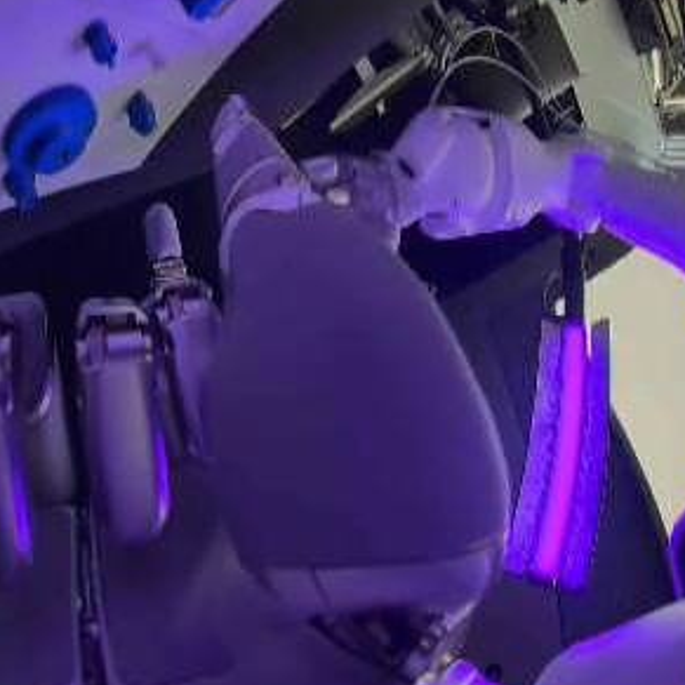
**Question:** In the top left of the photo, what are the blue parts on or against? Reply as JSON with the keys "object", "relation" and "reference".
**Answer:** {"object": "blue parts", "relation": "on or against", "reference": "pale flat surface"}

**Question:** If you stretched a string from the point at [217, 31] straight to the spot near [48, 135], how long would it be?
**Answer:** It comes to 133 millimetres.

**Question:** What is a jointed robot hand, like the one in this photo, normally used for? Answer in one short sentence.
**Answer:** It is used to grasp and handle objects.

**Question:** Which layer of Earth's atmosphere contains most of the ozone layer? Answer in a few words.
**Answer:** The stratosphere

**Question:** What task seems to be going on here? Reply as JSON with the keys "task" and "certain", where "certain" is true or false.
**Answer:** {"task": "unclear; a robot hand is near a pale surface with blue parts, but it is not plainly holding anything", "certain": false}

